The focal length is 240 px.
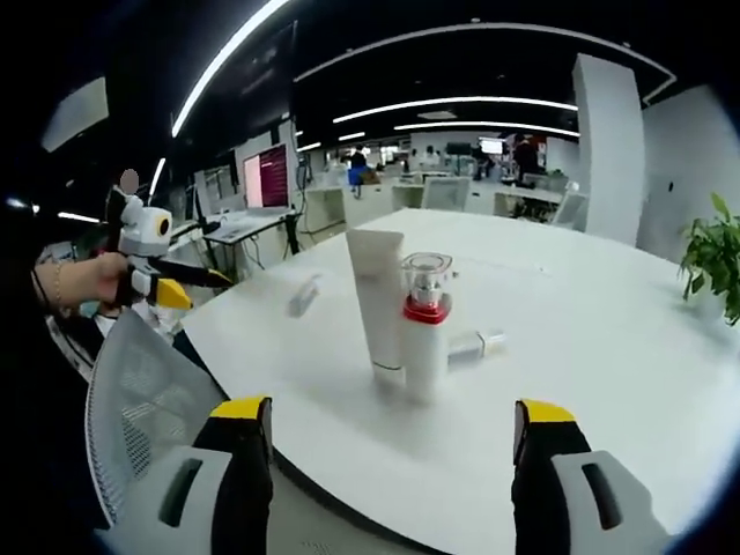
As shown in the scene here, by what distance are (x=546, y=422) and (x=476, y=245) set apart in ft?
2.269

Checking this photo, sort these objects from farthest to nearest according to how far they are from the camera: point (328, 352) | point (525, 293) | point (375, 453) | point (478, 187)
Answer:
point (478, 187) → point (525, 293) → point (328, 352) → point (375, 453)

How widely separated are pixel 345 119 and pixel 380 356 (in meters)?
5.892

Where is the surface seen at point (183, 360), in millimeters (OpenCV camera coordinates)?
(-323, 115, 278)

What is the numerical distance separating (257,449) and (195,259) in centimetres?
192.7

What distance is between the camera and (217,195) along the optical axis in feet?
11.670

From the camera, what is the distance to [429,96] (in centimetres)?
368.1

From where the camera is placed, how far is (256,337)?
0.393 metres

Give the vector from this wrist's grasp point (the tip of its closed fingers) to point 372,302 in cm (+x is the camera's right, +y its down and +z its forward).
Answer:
(-2.3, -4.2, 11.0)

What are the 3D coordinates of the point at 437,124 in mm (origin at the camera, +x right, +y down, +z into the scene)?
(1201, -3760, 4587)

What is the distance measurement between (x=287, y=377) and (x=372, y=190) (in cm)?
270.2

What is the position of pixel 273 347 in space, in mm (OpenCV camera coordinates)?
(-185, 98, 366)

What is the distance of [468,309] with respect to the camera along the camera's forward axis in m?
0.417

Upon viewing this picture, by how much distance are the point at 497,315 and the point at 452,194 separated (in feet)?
5.756

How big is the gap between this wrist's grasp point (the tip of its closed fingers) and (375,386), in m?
0.176

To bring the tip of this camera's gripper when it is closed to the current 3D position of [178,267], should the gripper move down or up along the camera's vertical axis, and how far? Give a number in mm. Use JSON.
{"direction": "up", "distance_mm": 84}

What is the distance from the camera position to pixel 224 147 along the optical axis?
701 mm

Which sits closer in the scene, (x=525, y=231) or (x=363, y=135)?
(x=525, y=231)

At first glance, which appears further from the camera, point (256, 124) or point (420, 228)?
point (420, 228)

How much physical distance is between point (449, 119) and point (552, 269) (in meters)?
5.512

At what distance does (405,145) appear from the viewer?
4969 millimetres

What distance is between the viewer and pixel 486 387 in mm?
266

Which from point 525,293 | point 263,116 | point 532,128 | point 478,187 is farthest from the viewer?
point 532,128

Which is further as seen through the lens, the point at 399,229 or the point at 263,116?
the point at 399,229

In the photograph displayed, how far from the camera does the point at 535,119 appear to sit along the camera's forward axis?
11.377 feet

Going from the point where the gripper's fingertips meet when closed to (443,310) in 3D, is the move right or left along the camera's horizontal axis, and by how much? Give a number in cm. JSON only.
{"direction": "right", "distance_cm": 3.7}

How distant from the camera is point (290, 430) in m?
0.231
